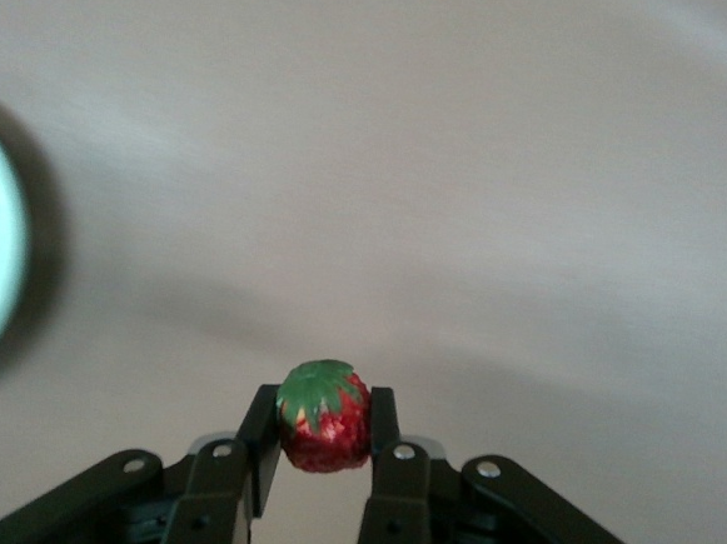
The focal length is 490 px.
**Question:** Do you know how wide the bumpy red strawberry is, in inches?
**Answer:** 1.0

